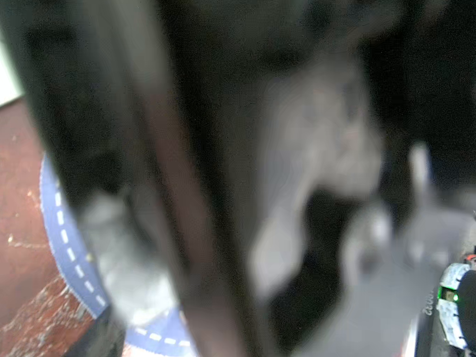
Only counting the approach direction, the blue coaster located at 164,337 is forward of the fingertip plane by 0.3 in.
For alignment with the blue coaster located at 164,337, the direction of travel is left.
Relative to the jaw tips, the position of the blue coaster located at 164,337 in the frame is lower.
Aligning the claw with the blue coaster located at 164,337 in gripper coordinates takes 0.9 in to the left and 1.4 in down.
